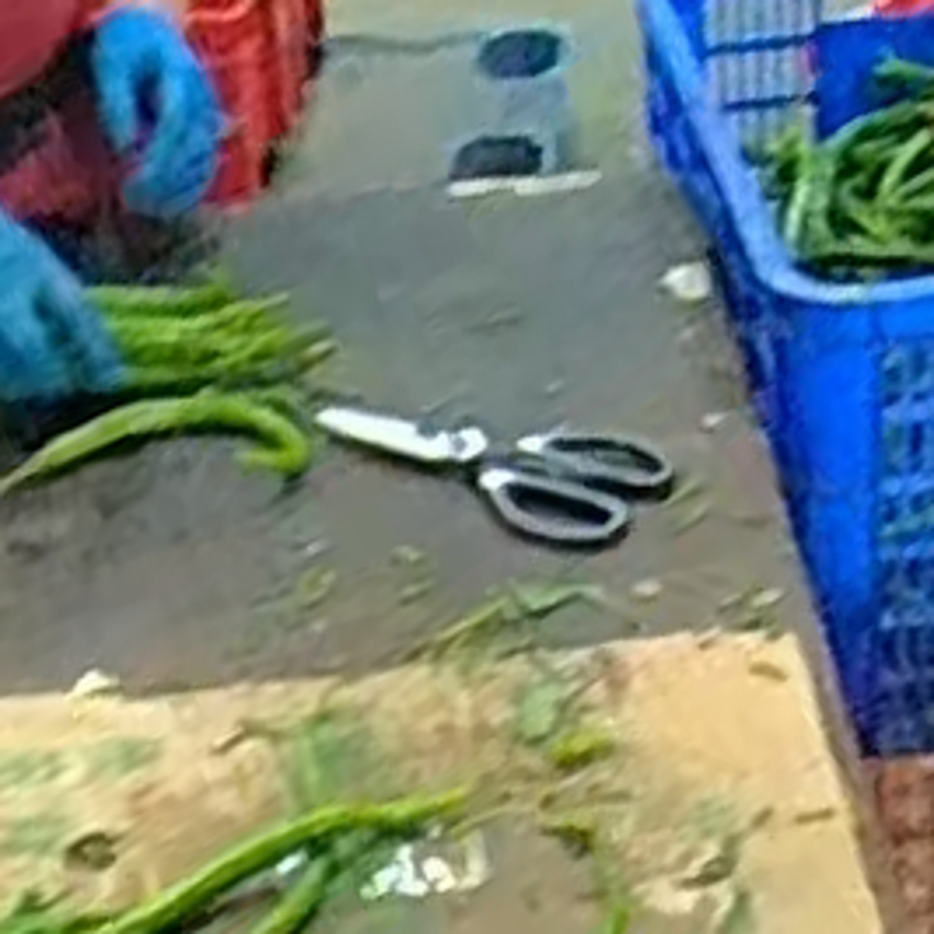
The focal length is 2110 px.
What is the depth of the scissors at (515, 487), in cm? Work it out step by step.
Edge pixels: (319, 432), (676, 476)
Physical size across the view ≈ 19.1 cm
Size in pixels = √((676 - 319)² + (476 - 432)²) = 360 px
Distance = focal length · physical size / size in pixels = 2110 · 19.1 / 360 = 111.9 cm
